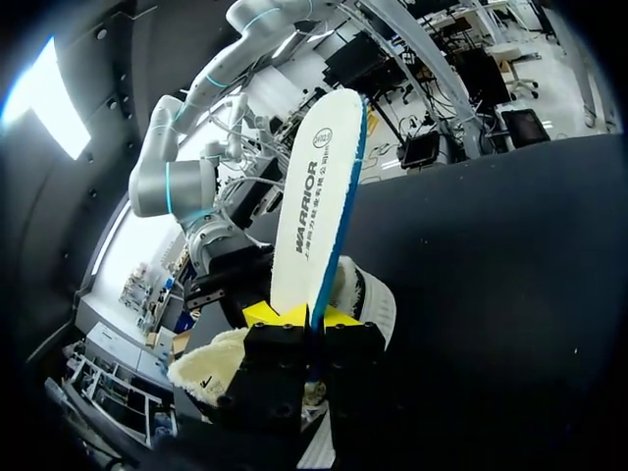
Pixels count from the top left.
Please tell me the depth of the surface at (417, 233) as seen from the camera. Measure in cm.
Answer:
17.9 cm
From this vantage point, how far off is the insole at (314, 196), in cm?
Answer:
10.4 cm
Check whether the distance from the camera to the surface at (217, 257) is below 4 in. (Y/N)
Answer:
N
